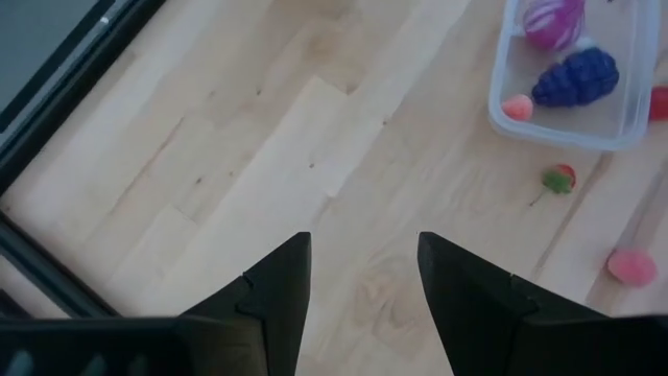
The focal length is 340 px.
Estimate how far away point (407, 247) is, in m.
0.315
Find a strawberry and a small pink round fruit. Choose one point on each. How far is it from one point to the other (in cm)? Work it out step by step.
Strawberry: pixel (557, 178), depth ≈ 29.9 cm
Small pink round fruit: pixel (631, 266), depth ≈ 27.6 cm
Offset across the image ≈ 8.8 cm
Depth offset = 29.9 − 27.6 = 2.3 cm
Distance = √(offset across the image² + depth offset²) = √(8.8² + 2.3²) = 9.1 cm
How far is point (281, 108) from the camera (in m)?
0.353
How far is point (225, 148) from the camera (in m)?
0.349
